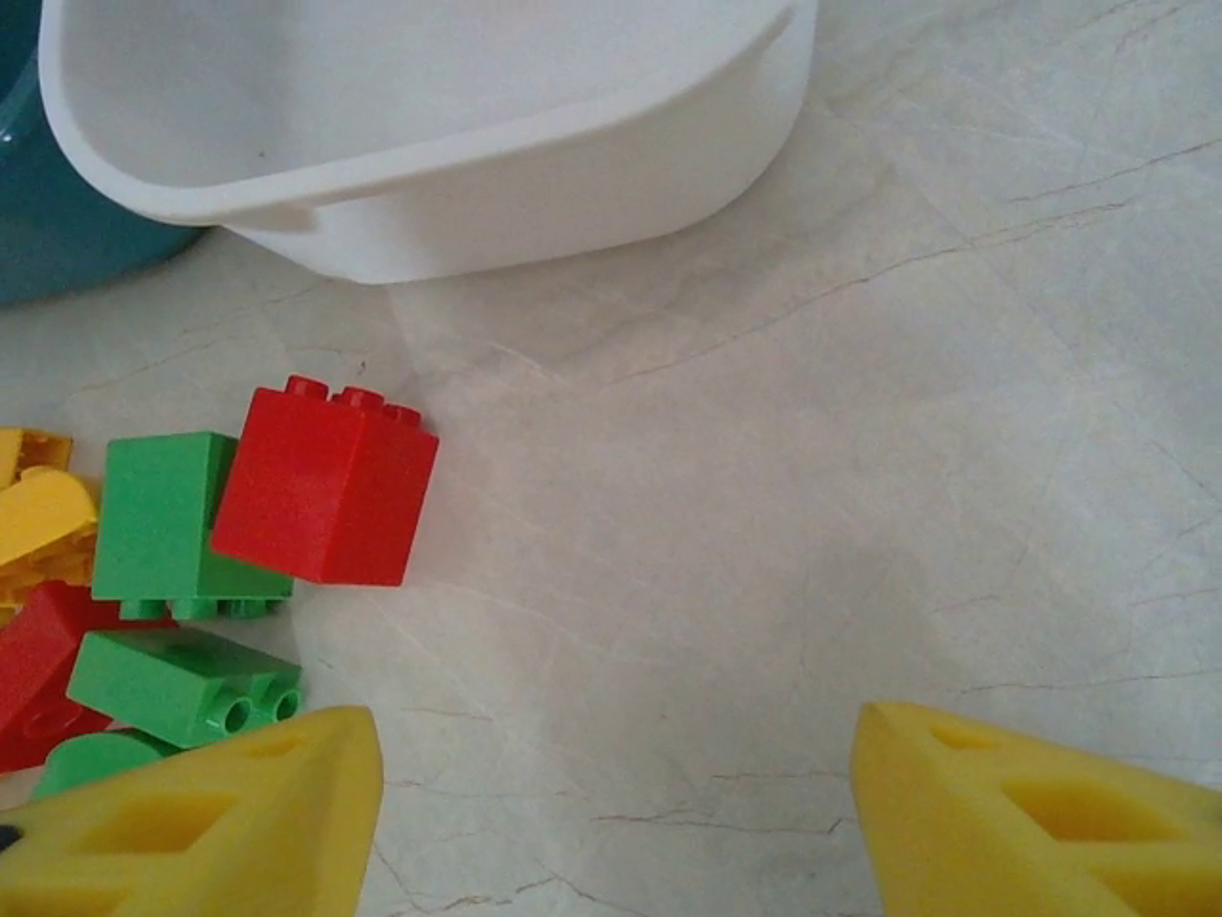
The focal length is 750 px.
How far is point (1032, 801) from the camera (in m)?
0.07
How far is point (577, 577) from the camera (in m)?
0.17
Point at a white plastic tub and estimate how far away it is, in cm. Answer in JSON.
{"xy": [573, 201], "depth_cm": 14.6}
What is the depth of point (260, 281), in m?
0.22
